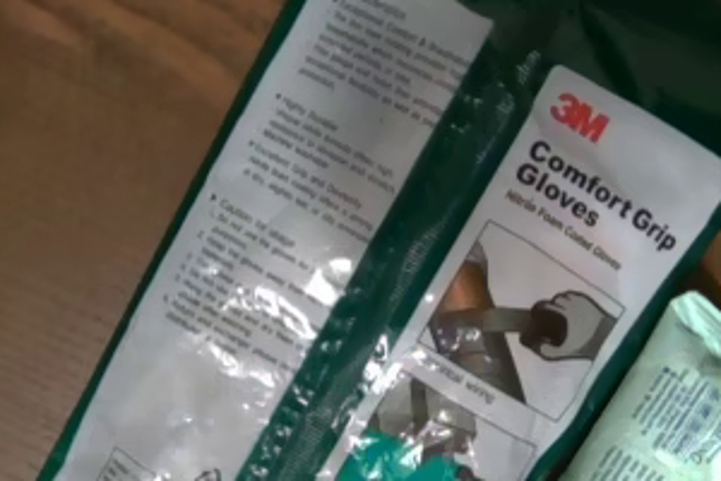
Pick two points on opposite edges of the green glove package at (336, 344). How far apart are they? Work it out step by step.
True span ≈ 12.8 cm
Edges: (166, 239), (544, 473)
Span in pixels = √((544 − 166)² + (473 − 239)²) = 445 px
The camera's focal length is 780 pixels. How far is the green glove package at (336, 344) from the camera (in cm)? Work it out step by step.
Depth = focal length × true span / span in pixels = 780 × 12.8 / 445 = 22.4 cm
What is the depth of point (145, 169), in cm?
23.3
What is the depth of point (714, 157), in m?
0.22
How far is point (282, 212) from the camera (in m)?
0.22
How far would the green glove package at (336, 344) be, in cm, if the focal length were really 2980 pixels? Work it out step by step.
Depth = focal length × true span / span in pixels = 2980 × 12.8 / 445 = 85.7 cm
